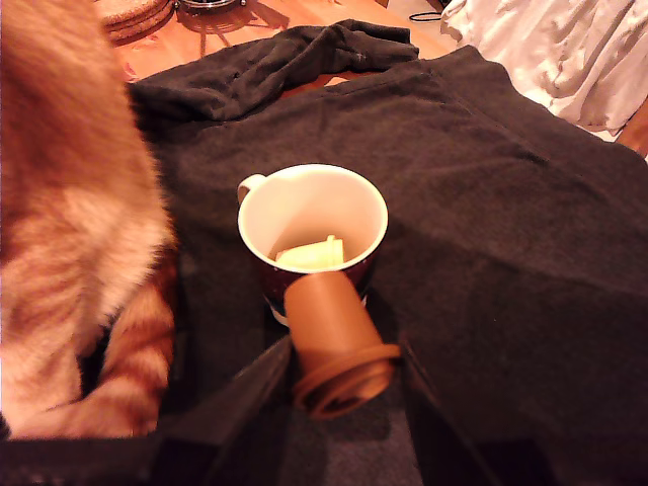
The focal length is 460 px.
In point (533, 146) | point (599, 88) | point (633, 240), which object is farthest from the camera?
point (599, 88)

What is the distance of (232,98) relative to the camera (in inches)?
17.12

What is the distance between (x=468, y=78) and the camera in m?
0.455

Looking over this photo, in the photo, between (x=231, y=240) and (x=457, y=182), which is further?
(x=457, y=182)

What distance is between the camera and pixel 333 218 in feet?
0.954

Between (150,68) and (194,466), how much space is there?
509 mm

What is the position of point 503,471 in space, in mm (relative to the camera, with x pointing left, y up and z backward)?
(-24, -31, -63)

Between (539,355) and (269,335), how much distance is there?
0.166 meters

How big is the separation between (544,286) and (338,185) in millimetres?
157

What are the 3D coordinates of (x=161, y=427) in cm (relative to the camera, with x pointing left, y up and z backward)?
(9.0, -9.8, -24.9)

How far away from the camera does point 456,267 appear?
0.320m

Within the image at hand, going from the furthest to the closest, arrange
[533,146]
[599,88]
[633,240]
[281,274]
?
[599,88]
[533,146]
[633,240]
[281,274]

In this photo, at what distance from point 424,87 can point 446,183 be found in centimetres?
13.3

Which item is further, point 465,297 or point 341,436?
point 465,297

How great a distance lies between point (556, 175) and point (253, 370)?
0.344m

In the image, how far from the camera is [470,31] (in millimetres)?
638

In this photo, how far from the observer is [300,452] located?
0.804 feet

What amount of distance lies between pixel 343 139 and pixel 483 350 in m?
0.221

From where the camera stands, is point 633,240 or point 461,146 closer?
point 633,240

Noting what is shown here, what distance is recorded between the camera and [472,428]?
0.255ft

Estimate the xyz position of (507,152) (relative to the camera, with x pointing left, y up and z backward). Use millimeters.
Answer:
(-154, 81, -391)

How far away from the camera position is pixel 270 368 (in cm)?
10.5

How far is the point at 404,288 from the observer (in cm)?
31.0
